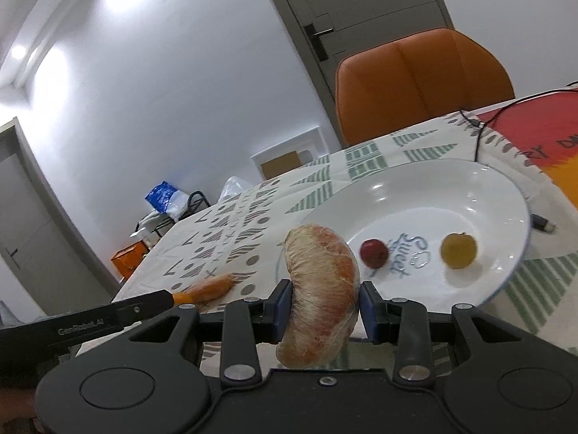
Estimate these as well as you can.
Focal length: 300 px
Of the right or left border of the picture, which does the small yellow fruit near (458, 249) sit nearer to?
right

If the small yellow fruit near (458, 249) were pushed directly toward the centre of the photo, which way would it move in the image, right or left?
left

